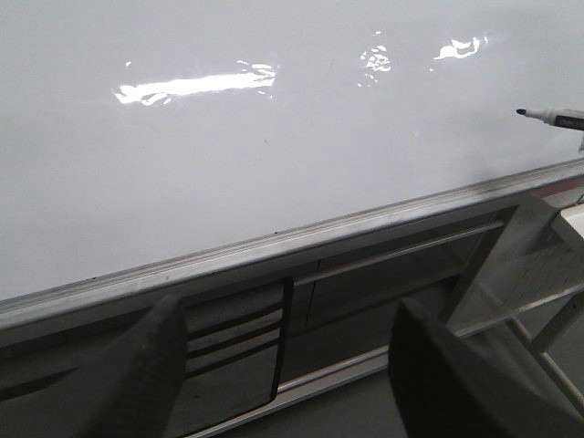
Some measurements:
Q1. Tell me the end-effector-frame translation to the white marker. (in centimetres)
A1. Right 21.3 cm, up 1.0 cm and forward 24.1 cm.

